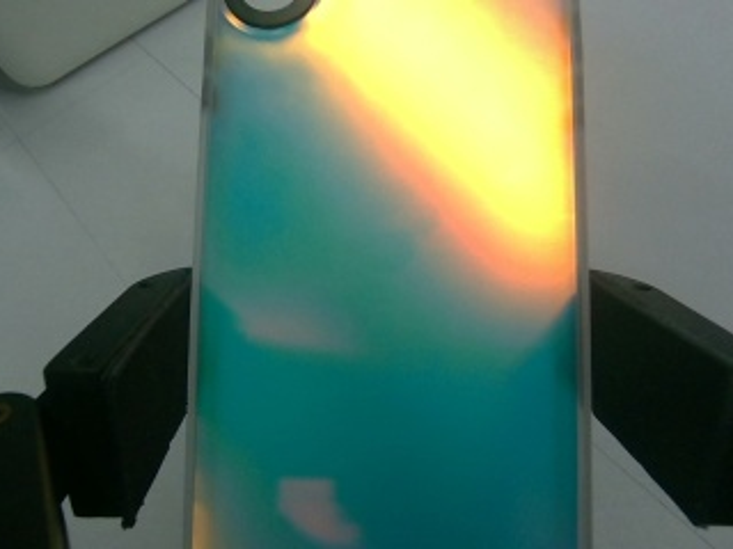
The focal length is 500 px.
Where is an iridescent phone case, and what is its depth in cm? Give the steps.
Position in the image: (388, 417)
Edges: (195, 274), (582, 274)
Apparent size = 582 - 195 = 387 px
Actual size ~ 6.4 cm
Distance = focal length * actual size / apparent size = 500 * 6.4 / 387 = 8.3 cm
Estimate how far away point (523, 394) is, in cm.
8.0
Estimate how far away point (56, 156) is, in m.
0.28
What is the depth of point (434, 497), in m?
0.08
